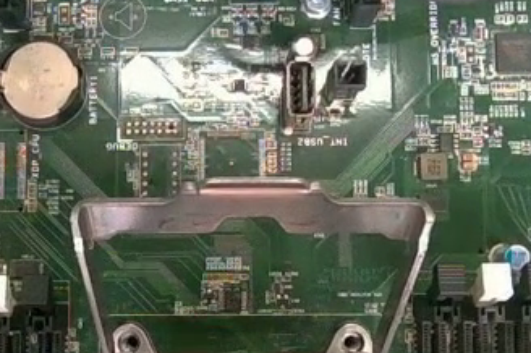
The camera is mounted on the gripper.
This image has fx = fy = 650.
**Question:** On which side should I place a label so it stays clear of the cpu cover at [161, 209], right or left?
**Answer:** right

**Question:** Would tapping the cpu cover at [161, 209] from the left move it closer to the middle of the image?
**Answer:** yes

